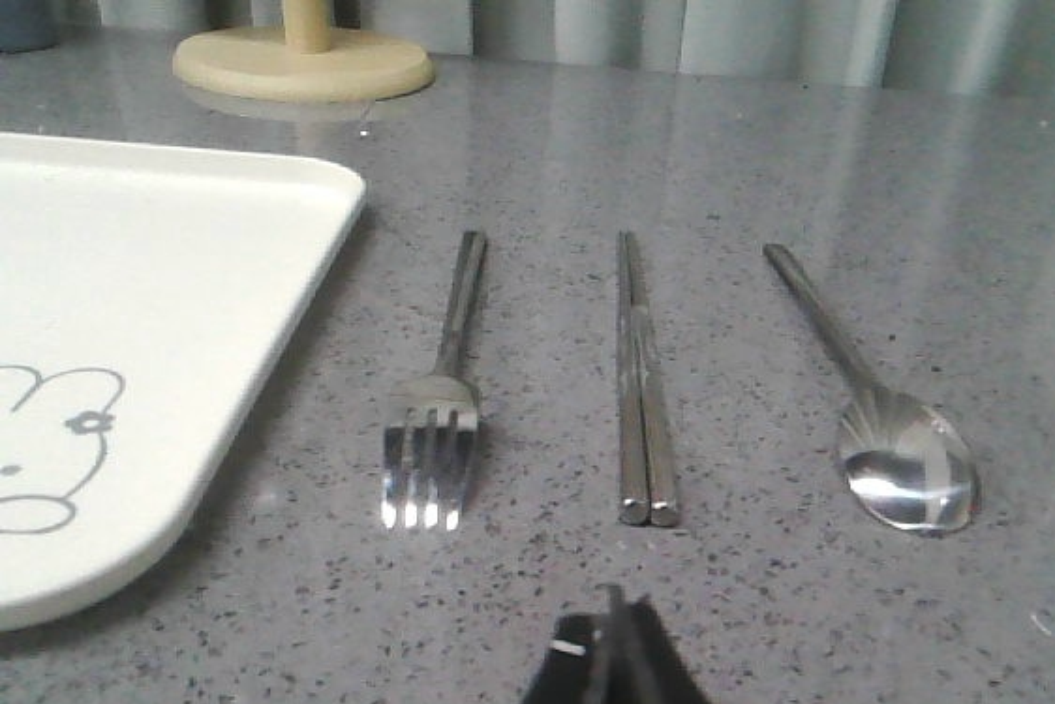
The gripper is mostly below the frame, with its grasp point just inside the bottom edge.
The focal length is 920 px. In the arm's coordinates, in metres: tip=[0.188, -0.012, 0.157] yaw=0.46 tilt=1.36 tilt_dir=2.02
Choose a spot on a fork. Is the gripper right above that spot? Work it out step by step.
Fork: pixel (440, 404)
Going straight down, the gripper lands: below the image
Error right in the image ≈ -0.042 m
Error up in the image ≈ 0.121 m
Image right, in the arm's axes = (cos(yaw), sin(yaw)) = (cos(0.46), sin(0.46)) = (0.896, 0.444)
Image up, in the arm's axes = (-sin(yaw), cos(yaw)) = (-0.444, 0.896)
Move = error right × image right + error up × image up = -0.042 × (0.896, 0.444) + 0.121 × (-0.444, 0.896) = (-0.091, 0.090) m
New position = tip + move = (0.188, -0.012) + (-0.091, 0.090) = (0.097, 0.078) m
Distance to move = √((-0.091)² + 0.090²) = 0.128 m
Lined up (within 0.02 m)? 0.128 ≥ 0.02, so no
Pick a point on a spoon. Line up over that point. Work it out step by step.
Spoon: pixel (879, 408)
Going straight down, the gripper lands: below the image
Error right in the image ≈ 0.083 m
Error up in the image ≈ 0.155 m
Image right, in the arm's axes = (cos(yaw), sin(yaw)) = (cos(0.46), sin(0.46)) = (0.896, 0.444)
Image up, in the arm's axes = (-sin(yaw), cos(yaw)) = (-0.444, 0.896)
Move = error right × image right + error up × image up = 0.083 × (0.896, 0.444) + 0.155 × (-0.444, 0.896) = (0.006, 0.176) m
New position = tip + move = (0.188, -0.012) + (0.006, 0.176) = (0.194, 0.164) m
Distance to move = √(0.006² + 0.176²) = 0.176 m
Lined up already (within 0.02 m)? 0.176 ≥ 0.02, so no
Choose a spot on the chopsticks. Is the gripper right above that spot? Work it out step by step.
Chopsticks: pixel (641, 383)
Going straight down, the gripper lands: below the image
Error right in the image ≈ 0.011 m
Error up in the image ≈ 0.160 m
Image right, in the arm's axes = (cos(yaw), sin(yaw)) = (cos(0.46), sin(0.46)) = (0.896, 0.444)
Image up, in the arm's axes = (-sin(yaw), cos(yaw)) = (-0.444, 0.896)
Move = error right × image right + error up × image up = 0.011 × (0.896, 0.444) + 0.160 × (-0.444, 0.896) = (-0.061, 0.148) m
New position = tip + move = (0.188, -0.012) + (-0.061, 0.148) = (0.127, 0.136) m
Distance to move = √((-0.061)² + 0.148²) = 0.160 m
Lined up (within 0.02 m)? 0.160 ≥ 0.02, so no
